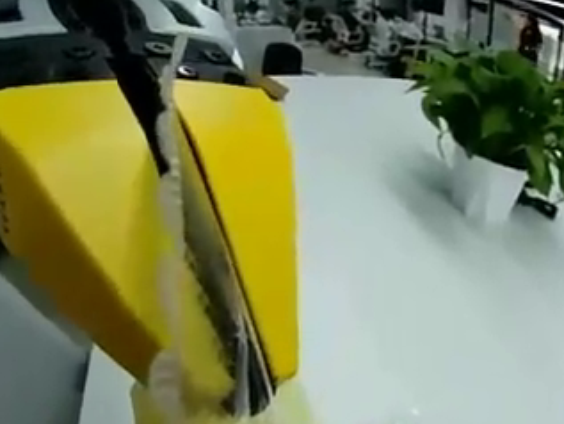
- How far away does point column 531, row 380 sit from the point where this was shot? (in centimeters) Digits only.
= 35.7
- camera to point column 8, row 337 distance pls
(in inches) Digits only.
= 11.1
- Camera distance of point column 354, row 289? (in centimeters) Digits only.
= 49.2
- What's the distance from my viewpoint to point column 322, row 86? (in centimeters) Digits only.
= 152.8
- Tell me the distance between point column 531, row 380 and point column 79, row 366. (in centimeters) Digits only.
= 55.4
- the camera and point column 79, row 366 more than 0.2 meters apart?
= Yes
